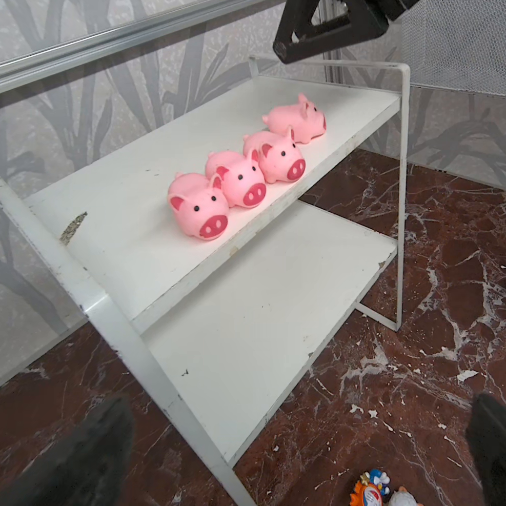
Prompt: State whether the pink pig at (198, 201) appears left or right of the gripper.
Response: Left

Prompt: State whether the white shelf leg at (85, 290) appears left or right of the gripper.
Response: Left

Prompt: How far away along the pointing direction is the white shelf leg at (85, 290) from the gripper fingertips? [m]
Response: Approx. 0.064 m

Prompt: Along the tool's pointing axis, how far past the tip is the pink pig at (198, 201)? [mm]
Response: Approx. 119 mm

